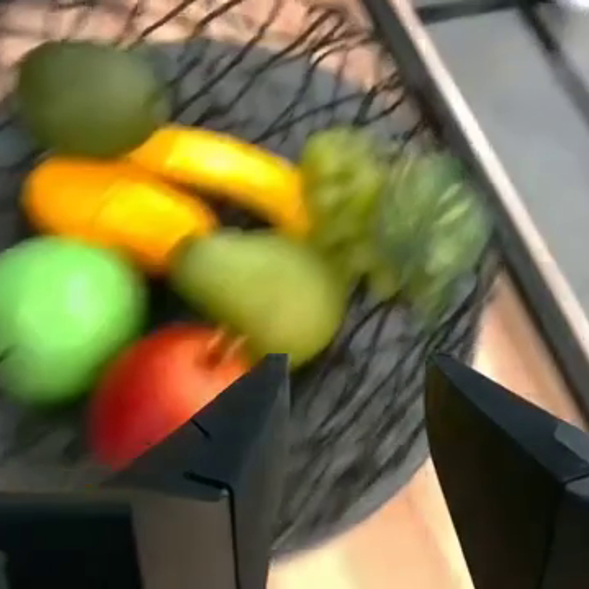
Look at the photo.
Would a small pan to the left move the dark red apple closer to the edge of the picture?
no

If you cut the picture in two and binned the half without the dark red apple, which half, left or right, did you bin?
right

